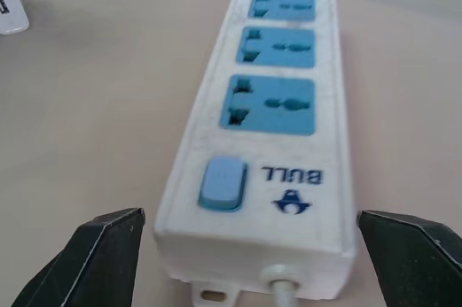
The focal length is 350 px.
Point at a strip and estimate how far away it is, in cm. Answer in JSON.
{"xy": [262, 142], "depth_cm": 13.1}
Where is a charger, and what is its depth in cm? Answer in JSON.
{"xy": [0, 3], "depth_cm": 22.9}
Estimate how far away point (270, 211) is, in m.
0.111
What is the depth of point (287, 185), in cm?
11.8
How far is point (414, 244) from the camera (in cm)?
7.6
